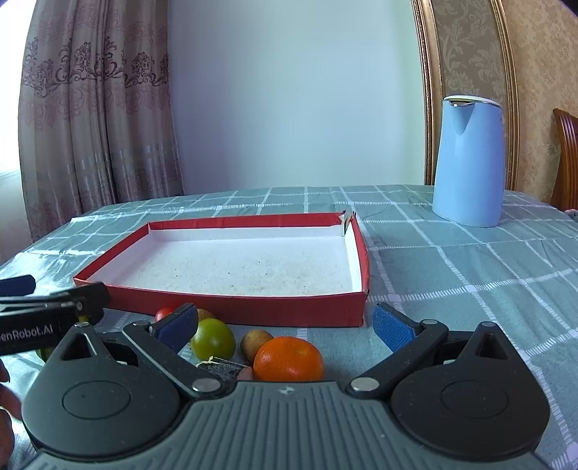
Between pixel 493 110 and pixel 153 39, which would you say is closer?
pixel 493 110

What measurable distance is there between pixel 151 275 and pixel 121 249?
0.079 m

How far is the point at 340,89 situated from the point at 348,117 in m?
0.125

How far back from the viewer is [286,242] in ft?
1.214

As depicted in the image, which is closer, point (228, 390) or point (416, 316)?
point (228, 390)

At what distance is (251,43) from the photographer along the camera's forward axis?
0.994 meters

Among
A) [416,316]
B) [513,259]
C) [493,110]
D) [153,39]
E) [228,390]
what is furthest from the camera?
[153,39]

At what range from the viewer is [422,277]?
0.270 metres

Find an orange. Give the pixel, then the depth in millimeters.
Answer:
(288,359), 149 millimeters

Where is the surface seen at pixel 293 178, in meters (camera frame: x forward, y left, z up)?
(1.196, -0.037, 0.279)

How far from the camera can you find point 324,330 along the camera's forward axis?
0.696ft

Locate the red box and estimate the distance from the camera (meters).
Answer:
(253,311), 0.212 meters

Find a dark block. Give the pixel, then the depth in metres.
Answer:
[220, 368], 0.147 metres

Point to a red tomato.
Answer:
[164, 313]

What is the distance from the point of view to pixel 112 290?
228 millimetres

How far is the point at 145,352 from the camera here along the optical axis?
0.067 metres

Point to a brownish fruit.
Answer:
[255,344]

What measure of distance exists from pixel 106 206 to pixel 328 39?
1062 mm

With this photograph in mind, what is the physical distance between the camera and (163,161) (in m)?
1.304

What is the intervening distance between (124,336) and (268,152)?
1.191 m

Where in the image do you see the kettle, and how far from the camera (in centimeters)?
(468, 163), 37.2 centimeters

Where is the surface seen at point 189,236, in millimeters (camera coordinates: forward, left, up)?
(400, 148, 6)

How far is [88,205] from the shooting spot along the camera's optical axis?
2.784 ft
